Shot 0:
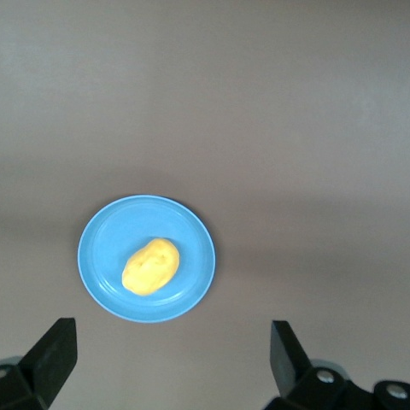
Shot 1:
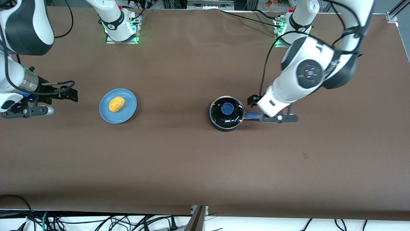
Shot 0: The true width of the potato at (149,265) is 6.1 cm.
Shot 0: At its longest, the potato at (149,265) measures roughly 8.8 cm.
